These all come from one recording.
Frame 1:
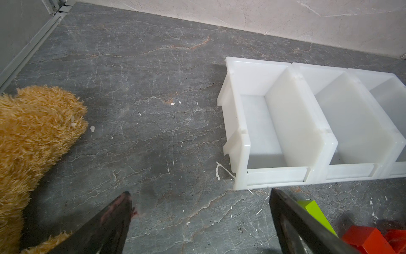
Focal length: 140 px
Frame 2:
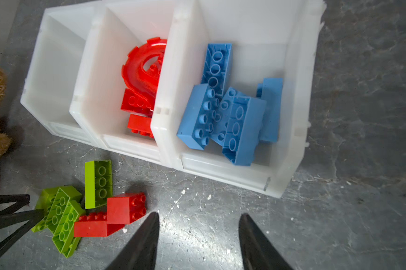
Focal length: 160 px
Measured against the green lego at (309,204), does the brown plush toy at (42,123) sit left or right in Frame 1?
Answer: left
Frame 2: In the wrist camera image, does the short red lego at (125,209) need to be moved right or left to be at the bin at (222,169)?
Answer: right
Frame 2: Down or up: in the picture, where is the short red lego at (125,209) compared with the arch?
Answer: down
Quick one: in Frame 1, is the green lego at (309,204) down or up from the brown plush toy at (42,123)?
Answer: down
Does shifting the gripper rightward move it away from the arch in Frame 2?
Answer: yes
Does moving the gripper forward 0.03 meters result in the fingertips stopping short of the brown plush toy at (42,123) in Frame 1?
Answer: yes
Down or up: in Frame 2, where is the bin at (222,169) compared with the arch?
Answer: down
